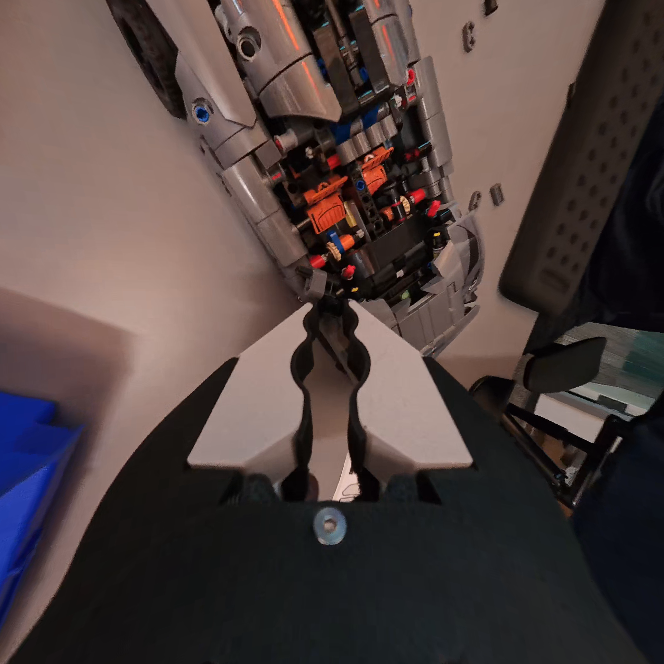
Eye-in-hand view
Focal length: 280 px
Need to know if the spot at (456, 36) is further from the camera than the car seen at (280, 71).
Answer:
yep
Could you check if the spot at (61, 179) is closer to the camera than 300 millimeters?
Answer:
yep
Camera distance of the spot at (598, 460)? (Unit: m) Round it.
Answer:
~0.34 meters
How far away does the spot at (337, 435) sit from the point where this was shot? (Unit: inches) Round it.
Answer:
~9 inches
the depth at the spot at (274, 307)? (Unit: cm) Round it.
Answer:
~19 centimeters
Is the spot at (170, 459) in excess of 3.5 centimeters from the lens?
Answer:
yep
